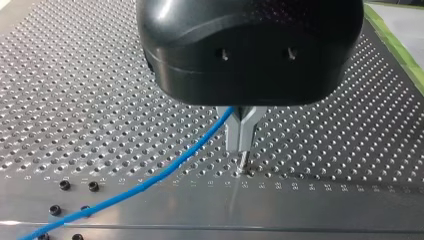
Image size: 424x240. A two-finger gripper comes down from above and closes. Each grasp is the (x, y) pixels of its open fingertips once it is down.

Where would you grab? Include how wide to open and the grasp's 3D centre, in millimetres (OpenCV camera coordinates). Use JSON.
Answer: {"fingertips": [[158, 166], [175, 182]], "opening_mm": 30, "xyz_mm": [-56, 52, 350]}

